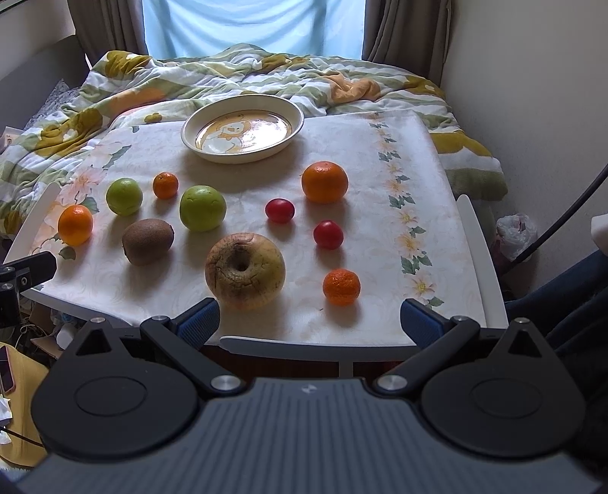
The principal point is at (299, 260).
<question>Could you estimate the x, y, z coordinates of the kiwi relative to the camera? I'd like them in m, and the axes are x right, y down, z forward.</question>
<answer>(-0.171, 0.006, 0.269)</answer>
<question>Output the position of the wrinkled yellow apple relative to the camera: x, y, z in m, axes x right, y down, z forward.</question>
<answer>(-0.054, 0.028, 0.236)</answer>
